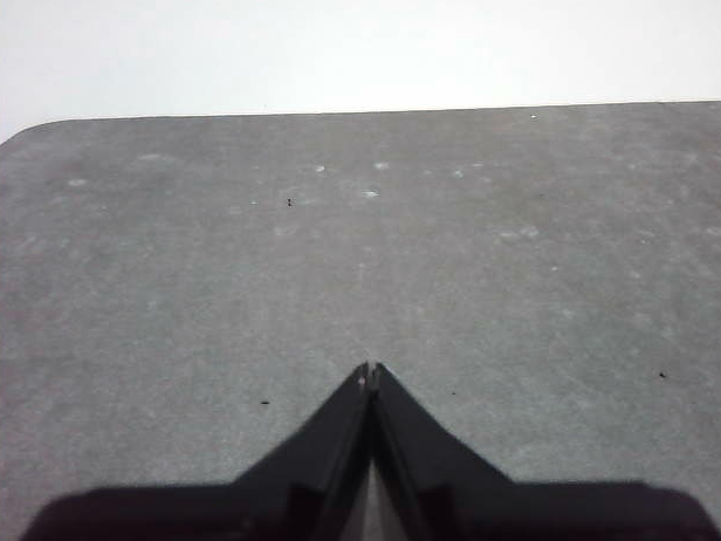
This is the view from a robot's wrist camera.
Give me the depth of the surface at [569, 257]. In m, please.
The surface at [569, 257] is at a depth of 0.405 m.
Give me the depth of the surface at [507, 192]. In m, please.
The surface at [507, 192] is at a depth of 0.508 m.
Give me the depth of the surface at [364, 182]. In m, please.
The surface at [364, 182] is at a depth of 0.535 m.
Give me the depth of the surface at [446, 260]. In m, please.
The surface at [446, 260] is at a depth of 0.403 m.
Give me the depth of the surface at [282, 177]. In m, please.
The surface at [282, 177] is at a depth of 0.546 m.
